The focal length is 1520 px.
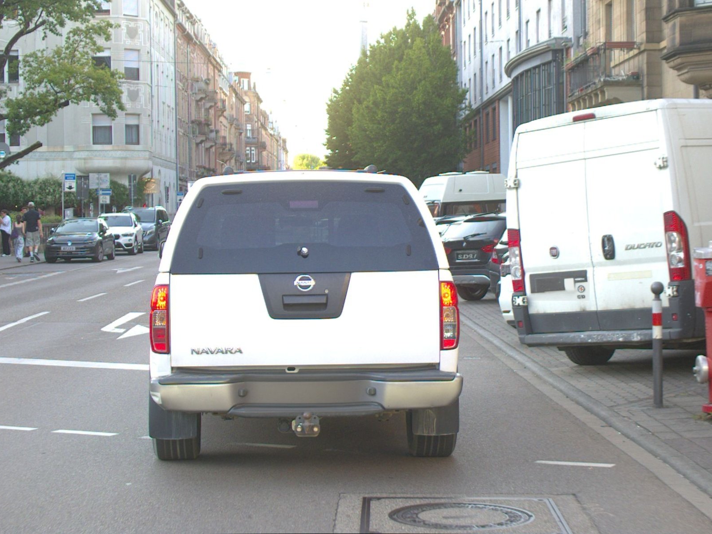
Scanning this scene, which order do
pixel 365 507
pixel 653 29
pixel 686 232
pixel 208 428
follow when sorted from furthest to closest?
pixel 653 29 > pixel 686 232 > pixel 208 428 > pixel 365 507

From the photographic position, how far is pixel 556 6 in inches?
2466

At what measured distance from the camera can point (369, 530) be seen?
24.0 ft

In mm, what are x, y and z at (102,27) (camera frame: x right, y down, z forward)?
(-12159, -11435, 72992)

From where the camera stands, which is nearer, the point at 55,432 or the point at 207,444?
the point at 207,444

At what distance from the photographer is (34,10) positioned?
72503 millimetres

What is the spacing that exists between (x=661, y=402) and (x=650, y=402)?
0.30 ft

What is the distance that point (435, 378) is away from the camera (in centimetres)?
822

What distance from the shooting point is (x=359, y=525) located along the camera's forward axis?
7432 millimetres

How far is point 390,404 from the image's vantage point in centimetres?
814

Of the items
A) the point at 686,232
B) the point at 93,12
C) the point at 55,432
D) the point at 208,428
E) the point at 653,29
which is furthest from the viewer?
the point at 93,12

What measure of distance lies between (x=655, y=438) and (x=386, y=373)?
2.74m

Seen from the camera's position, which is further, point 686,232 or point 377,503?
point 686,232

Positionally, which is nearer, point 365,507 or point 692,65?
point 365,507

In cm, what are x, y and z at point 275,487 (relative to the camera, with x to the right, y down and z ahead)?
(-45, 122, 850)

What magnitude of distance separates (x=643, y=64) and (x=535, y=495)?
35.0m

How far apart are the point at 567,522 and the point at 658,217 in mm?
6261

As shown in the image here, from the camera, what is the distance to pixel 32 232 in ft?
159

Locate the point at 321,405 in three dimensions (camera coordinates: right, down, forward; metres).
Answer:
(-0.19, 0.73, 8.12)

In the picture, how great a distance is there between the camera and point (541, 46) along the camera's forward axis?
223 ft

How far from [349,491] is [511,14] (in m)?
72.5

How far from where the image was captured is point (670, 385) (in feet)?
42.9

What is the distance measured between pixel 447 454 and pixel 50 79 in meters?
64.2
